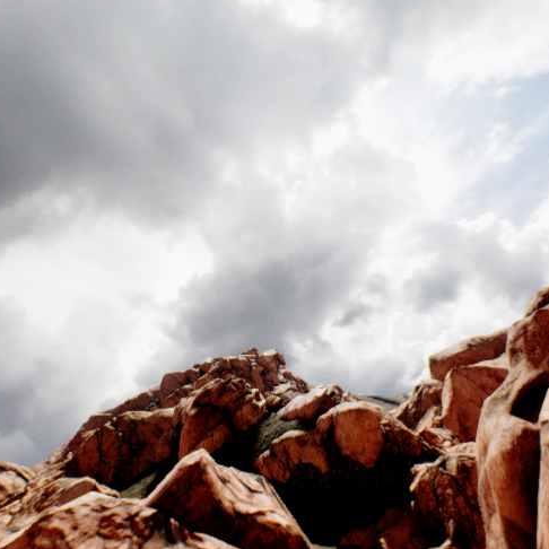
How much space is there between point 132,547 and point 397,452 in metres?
27.5

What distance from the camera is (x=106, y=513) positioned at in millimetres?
12844

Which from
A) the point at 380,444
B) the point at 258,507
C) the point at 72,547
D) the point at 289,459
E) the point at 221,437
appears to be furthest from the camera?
the point at 221,437

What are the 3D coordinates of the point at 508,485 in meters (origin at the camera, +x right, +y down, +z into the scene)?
(6.01, 5.34, 9.73)

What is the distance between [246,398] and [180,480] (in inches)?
1446

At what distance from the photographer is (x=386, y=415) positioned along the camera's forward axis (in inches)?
1615

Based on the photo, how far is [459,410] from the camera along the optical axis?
5657 centimetres

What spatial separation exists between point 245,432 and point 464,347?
49.2m

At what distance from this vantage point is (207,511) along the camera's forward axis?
15.5 metres

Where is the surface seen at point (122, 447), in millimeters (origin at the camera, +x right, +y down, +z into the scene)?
(-24700, 27877, 61701)

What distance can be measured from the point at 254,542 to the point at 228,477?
3.47m

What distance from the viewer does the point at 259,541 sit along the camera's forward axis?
15.5 metres

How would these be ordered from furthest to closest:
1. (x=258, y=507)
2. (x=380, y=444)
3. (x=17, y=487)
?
(x=17, y=487) > (x=380, y=444) > (x=258, y=507)

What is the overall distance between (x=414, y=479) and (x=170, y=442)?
139ft

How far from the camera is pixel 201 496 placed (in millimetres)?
15677

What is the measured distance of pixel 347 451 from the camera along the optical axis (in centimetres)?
3502

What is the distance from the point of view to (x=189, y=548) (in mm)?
12761

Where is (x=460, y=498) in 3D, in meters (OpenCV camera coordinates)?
(12.70, 15.15, 26.02)

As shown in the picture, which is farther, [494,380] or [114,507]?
[494,380]

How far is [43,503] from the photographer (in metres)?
40.6

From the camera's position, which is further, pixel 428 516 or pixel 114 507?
pixel 428 516

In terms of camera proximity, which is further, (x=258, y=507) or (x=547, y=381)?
(x=258, y=507)

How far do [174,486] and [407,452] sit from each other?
25240mm
